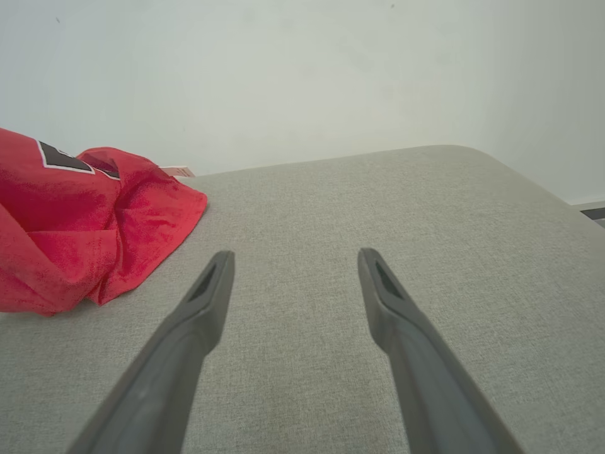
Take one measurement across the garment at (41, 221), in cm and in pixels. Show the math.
Actual size: about 14.1 cm
Edges: (23, 312), (57, 149)
Apparent size = sqrt((57 - 23)^2 + (312 - 149)^2) = 167 px
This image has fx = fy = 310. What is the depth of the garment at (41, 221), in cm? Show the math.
Distance = focal length * actual size / apparent size = 310 * 14.1 / 167 = 26.2 cm
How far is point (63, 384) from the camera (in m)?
0.209
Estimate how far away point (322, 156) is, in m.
0.664
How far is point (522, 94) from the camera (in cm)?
61.5
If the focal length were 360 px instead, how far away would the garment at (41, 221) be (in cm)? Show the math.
Distance = focal length * actual size / apparent size = 360 * 14.1 / 167 = 30.4 cm
